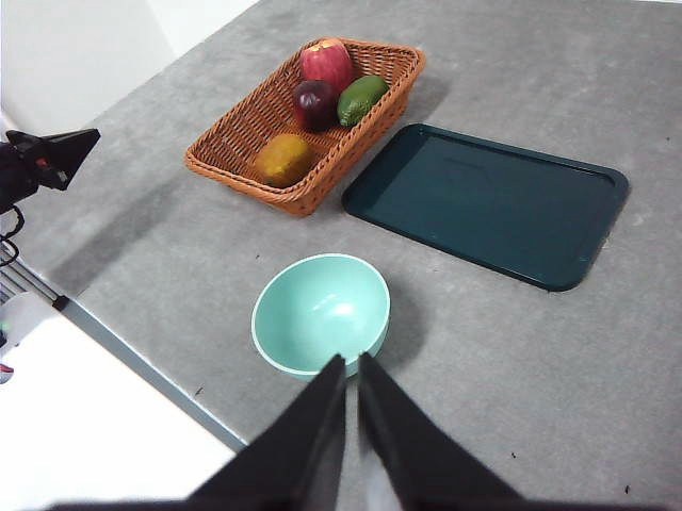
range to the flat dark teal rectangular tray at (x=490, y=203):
19.8 inches
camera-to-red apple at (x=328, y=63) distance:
24.6 inches
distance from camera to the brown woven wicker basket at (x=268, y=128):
25.5 inches
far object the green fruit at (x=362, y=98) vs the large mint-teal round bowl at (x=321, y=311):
The green fruit
